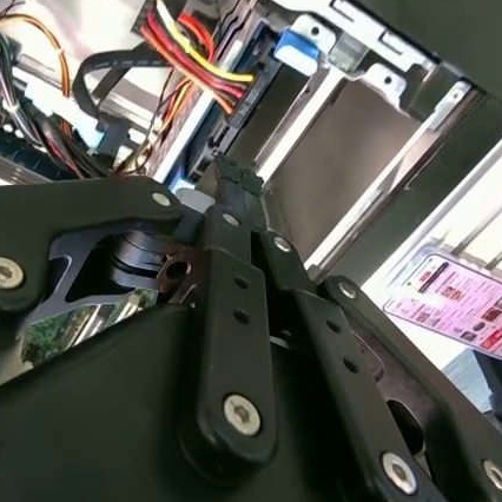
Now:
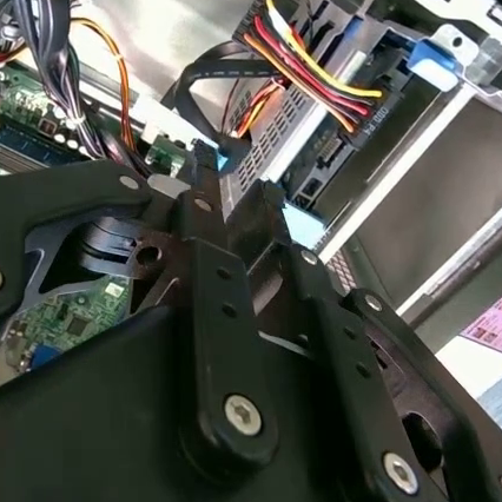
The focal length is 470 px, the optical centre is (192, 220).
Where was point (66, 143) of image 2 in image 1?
[13, 132]
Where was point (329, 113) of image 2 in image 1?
[213, 97]
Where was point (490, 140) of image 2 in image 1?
[385, 125]
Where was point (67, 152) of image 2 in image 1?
[16, 141]
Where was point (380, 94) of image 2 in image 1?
[251, 79]
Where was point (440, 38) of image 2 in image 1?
[300, 27]
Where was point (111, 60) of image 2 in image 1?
[53, 54]
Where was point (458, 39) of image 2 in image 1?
[315, 28]
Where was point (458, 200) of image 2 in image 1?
[358, 181]
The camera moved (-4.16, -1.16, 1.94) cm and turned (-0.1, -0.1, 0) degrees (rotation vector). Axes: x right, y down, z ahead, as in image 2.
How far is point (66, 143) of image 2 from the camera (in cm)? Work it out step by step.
Match in image 1: (13, 132)
Lens distortion: small
Without the rotation = (13, 132) rotated by (0.1, 0.1, 0) degrees = (14, 131)
Shift in x = 14 − 66 = -52 px
Pixels from centre = 14 − 192 = -178 px
Depth = (focal length × move right − pixels from centre × move ahead) ÷ shift = (470 × (-4.16) − (-178) × 1.94) ÷ (-52) = (-1955.2 − (-345.32)) ÷ (-52) = -1609.88 ÷ (-52) = 31.0 cm
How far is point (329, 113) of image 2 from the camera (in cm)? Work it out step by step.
Match in image 1: (213, 97)
Lens distortion: small
Without the rotation = (213, 97) rotated by (0.1, 0.1, 0) degrees = (214, 96)
Shift in x = 214 − 329 = -115 px
Pixels from centre = 214 − 192 = 22 px
Depth = (focal length × move right − pixels from centre × move ahead) ÷ shift = (470 × (-4.16) − 22 × 1.94) ÷ (-115) = (-1955.2 − 42.68) ÷ (-115) = -1997.88 ÷ (-115) = 17.4 cm
